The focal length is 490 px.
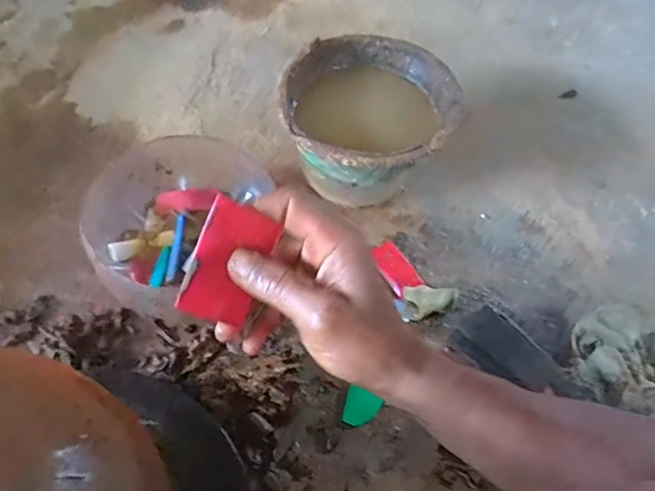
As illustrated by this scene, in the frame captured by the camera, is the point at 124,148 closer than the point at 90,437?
No

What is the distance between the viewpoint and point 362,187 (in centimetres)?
70.8

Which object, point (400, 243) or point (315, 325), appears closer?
point (315, 325)

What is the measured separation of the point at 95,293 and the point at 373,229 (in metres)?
0.419

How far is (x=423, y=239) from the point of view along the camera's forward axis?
0.756 meters

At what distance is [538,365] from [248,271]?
0.484 m

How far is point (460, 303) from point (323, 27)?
0.788 metres

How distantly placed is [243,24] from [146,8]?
203 millimetres

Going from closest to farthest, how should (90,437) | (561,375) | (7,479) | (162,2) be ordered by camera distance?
(7,479) < (90,437) < (561,375) < (162,2)

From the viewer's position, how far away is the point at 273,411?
22.57 inches

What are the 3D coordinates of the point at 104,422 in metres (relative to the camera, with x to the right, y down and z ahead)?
(-0.128, 0.102, 0.274)

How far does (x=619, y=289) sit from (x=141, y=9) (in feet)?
3.363

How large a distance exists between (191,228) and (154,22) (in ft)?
1.696

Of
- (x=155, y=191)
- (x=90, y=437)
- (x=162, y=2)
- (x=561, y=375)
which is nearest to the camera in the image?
(x=90, y=437)

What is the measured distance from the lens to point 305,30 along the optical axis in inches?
46.27

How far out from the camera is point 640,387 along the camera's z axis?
59.4 centimetres

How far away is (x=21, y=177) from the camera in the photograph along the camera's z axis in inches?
30.05

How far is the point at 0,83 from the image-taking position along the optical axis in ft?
2.788

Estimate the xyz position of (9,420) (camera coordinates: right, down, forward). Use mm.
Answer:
(-155, 86, 229)

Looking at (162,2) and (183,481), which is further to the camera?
(162,2)

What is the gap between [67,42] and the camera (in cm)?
94.3

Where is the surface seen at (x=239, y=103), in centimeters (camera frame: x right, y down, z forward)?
(-16.3, -26.2, 89.2)

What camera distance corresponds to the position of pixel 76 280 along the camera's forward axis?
2.197 feet
